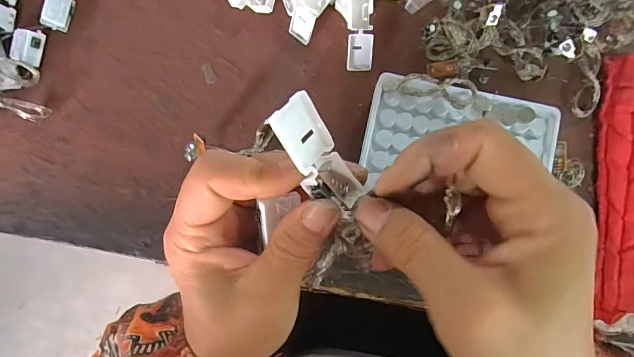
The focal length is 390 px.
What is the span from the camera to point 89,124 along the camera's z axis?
320mm

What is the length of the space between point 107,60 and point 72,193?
0.114 meters

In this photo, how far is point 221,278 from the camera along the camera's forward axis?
0.581 ft

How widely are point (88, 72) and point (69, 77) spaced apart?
0.055ft

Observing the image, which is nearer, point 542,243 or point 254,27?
point 542,243

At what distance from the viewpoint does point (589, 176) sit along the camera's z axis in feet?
1.010

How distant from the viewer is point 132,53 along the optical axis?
12.95 inches

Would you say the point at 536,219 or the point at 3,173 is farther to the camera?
the point at 3,173

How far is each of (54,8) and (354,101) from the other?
251mm

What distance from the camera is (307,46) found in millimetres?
326

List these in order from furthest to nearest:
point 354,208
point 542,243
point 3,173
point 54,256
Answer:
point 54,256 → point 3,173 → point 354,208 → point 542,243

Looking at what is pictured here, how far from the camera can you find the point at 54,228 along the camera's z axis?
0.312 meters

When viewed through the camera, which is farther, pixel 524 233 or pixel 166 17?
pixel 166 17

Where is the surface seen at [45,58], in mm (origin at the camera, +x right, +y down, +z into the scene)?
(-222, -98, 322)

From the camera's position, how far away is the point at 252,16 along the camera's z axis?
32.9cm

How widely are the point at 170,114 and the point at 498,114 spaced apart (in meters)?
0.249

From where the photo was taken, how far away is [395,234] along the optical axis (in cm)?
15.3

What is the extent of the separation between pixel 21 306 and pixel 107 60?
1.003 metres

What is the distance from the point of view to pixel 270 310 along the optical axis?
6.73 inches

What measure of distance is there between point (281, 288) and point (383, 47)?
22.8 cm

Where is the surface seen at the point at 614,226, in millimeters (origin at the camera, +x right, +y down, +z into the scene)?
(224, 37, 296)

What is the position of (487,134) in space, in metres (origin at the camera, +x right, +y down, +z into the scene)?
(0.061, -0.015, 0.142)

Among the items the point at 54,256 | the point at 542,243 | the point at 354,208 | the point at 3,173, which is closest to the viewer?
the point at 542,243
